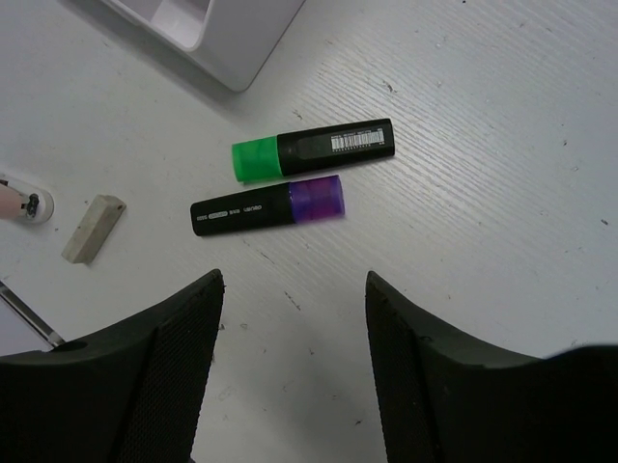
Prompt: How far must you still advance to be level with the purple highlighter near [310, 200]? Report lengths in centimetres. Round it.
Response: 9 cm.

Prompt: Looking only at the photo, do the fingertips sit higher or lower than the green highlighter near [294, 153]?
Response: Lower.

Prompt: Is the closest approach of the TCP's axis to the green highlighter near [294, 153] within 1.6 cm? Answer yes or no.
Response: No.

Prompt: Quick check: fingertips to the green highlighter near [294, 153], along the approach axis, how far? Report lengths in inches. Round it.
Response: 4 in.

